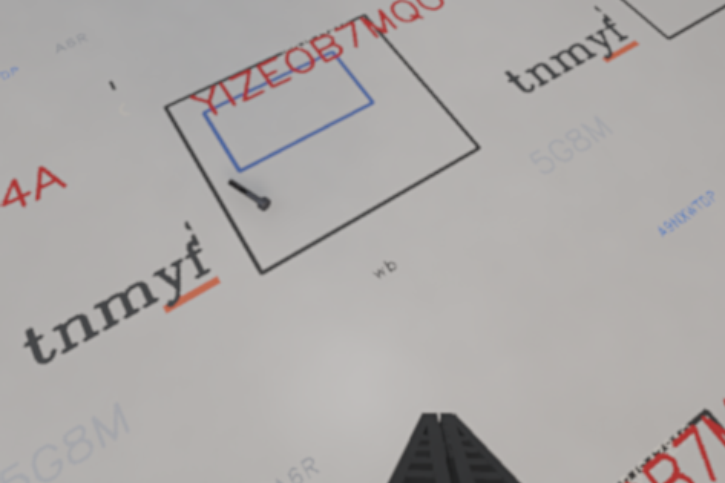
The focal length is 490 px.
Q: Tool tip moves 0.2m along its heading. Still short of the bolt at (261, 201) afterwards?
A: No
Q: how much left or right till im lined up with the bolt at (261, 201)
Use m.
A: 0.083m left
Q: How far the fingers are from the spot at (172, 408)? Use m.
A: About 0.129m
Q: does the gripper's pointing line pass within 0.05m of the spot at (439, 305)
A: Yes
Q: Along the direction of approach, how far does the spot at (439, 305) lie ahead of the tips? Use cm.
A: About 8.3cm
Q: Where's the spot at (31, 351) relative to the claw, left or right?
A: Left
